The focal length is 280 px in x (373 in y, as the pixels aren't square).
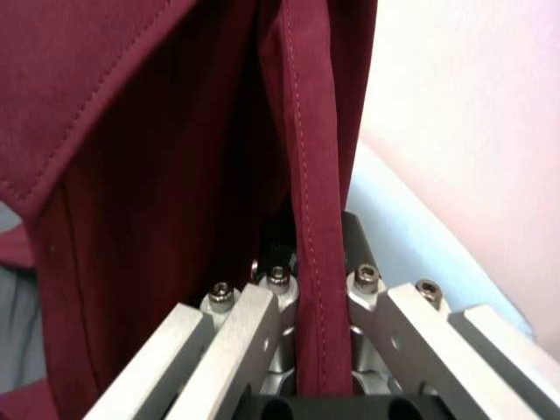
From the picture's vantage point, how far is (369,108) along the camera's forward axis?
0.614 metres

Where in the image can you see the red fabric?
(315, 220)

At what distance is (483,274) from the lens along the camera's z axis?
0.529 meters

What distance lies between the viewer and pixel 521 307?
531 mm
